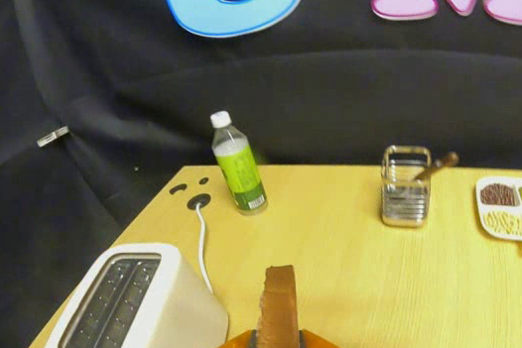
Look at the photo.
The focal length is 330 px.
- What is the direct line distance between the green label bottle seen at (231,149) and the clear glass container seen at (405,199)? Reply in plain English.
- Just about 30.5 cm.
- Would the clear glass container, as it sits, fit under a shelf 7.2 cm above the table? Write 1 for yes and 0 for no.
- 0
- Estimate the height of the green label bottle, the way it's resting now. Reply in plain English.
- I'd say 20.7 cm.
